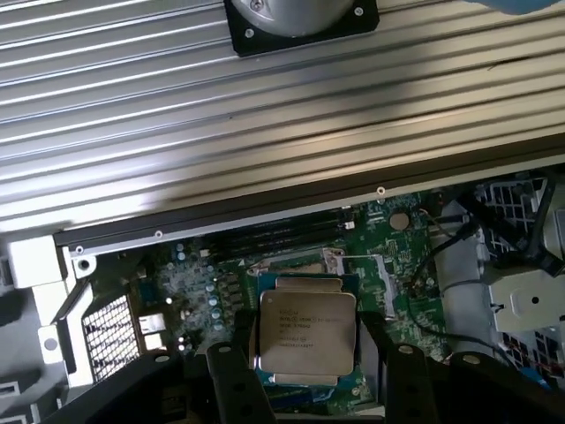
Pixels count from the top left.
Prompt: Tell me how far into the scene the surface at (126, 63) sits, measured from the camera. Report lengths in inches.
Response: Approximately 14.9in.

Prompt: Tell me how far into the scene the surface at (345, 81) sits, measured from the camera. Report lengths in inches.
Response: Approximately 15.0in.

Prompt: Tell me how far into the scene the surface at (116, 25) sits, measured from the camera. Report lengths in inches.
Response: Approximately 14.9in.

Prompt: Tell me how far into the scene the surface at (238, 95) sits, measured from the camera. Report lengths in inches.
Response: Approximately 15.0in.

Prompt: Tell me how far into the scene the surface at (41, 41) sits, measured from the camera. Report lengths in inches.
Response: Approximately 14.9in.

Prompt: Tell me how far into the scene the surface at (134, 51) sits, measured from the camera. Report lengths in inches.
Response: Approximately 14.9in.

